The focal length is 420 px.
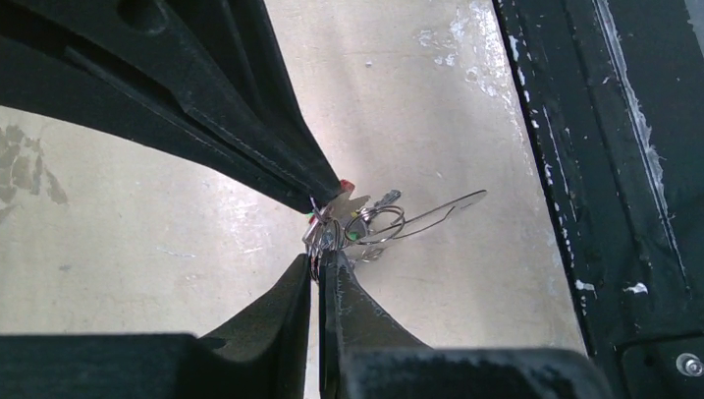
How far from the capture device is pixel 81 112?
99 millimetres

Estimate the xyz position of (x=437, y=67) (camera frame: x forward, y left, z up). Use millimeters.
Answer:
(306, -62, 96)

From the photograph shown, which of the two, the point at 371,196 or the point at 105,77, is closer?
the point at 105,77

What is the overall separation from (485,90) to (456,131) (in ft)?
0.12

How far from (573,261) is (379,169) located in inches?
5.58

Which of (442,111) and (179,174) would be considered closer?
(442,111)

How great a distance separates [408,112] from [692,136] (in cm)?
18.0

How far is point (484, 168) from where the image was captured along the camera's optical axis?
29.3 cm

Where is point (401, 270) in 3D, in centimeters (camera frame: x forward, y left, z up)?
(29.3, -3.4, -4.9)

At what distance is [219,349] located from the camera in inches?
2.70

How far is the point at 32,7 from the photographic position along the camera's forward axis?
7.7 cm

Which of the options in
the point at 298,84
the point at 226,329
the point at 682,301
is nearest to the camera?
the point at 226,329

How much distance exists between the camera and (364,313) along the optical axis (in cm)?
9.3

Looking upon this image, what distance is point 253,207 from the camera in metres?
0.32

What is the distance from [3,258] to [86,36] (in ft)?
1.18

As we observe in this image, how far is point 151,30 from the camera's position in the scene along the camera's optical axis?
0.09 metres

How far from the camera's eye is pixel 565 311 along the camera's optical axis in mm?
274
